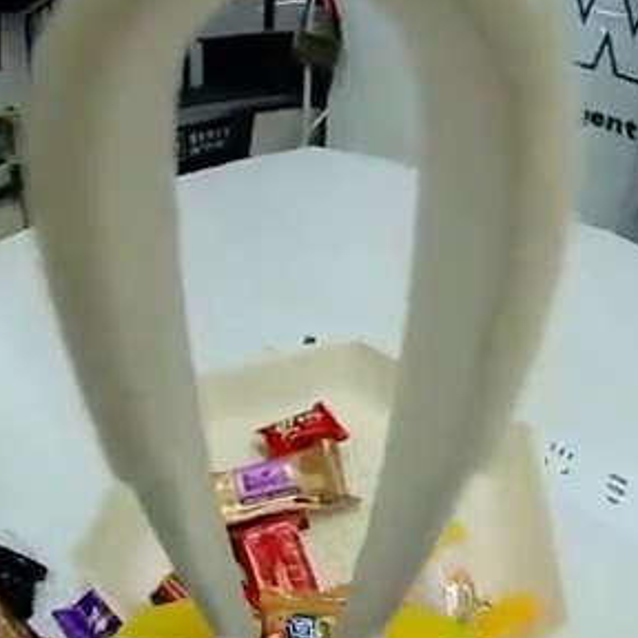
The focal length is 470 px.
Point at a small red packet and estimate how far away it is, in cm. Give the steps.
Location: (297, 433)
Edge pixels: (266, 451), (334, 419)
Size in the image = √((334 - 266)² + (451 - 419)²) = 75 px
Actual size ≈ 3.9 cm
Distance from the camera = focal length × actual size / size in the image = 470 × 3.9 / 75 = 24.4 cm
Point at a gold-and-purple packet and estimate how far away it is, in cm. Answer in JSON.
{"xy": [302, 479], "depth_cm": 21.0}
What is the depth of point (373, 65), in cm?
186.5
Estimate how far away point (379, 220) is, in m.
0.544
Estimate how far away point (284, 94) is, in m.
2.098
